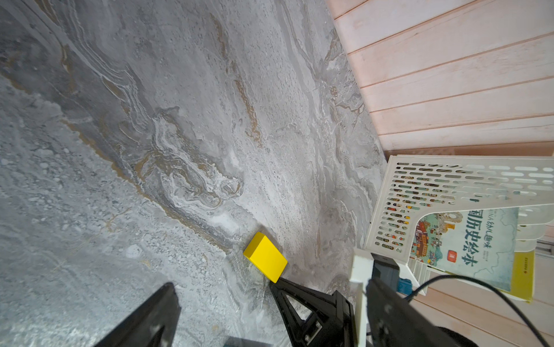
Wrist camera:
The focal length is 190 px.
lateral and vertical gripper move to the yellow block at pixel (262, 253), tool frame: left 0.4 in and down 3.5 in
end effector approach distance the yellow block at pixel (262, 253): 4.0 in
